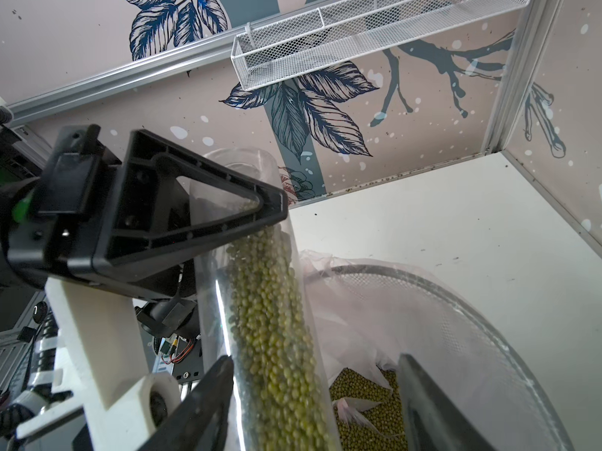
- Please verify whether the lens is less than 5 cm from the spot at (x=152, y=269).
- no
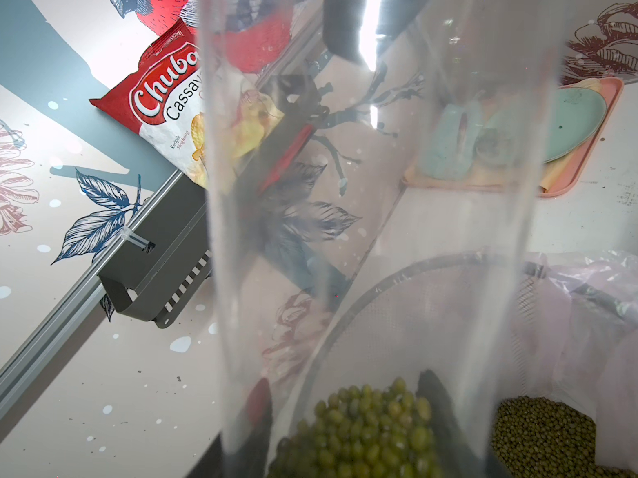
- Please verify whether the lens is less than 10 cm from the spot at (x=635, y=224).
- no
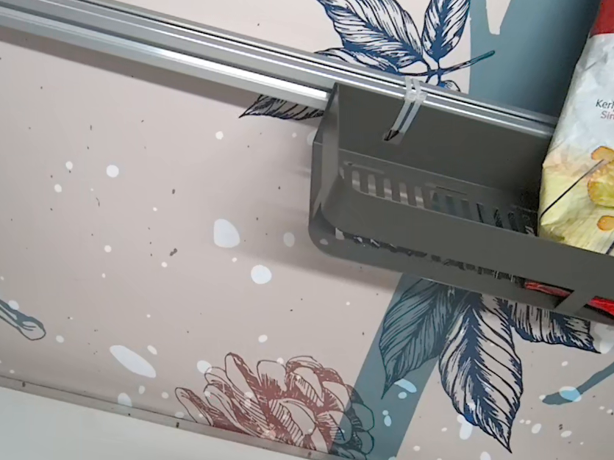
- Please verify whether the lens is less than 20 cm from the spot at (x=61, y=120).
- no
